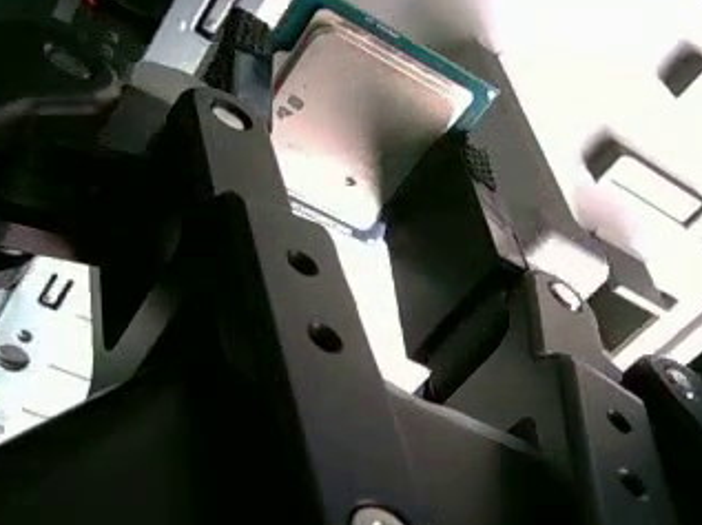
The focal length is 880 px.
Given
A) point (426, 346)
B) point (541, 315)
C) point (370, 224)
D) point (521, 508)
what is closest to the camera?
point (521, 508)

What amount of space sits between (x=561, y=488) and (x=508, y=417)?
2.0 centimetres

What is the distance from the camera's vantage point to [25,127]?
0.098 metres

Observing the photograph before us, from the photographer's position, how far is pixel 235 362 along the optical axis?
0.272 feet

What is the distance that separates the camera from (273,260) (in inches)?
3.55

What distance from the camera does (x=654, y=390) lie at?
127 mm

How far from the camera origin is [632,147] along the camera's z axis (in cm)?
39.3

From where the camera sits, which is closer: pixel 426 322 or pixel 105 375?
pixel 105 375

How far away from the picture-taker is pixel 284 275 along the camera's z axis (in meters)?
0.089

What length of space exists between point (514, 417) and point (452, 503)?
0.028m

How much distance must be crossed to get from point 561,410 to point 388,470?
0.035m

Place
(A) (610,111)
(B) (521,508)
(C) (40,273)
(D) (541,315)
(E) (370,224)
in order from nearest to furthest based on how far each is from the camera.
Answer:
1. (B) (521,508)
2. (D) (541,315)
3. (E) (370,224)
4. (C) (40,273)
5. (A) (610,111)

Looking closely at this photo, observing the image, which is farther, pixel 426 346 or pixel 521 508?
pixel 426 346

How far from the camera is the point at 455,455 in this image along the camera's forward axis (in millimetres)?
92

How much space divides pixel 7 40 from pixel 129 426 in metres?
0.056

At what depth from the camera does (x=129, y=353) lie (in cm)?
10.5

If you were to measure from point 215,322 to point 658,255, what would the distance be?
380mm

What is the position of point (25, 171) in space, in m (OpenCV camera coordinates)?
(-0.040, -0.011, 0.105)

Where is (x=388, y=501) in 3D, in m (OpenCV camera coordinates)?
(0.003, 0.019, 0.071)

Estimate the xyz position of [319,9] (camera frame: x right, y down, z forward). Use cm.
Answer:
(-0.5, -4.1, 14.3)

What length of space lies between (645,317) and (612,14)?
0.451 ft

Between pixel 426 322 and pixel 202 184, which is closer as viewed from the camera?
pixel 202 184

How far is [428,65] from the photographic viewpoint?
15.0 centimetres
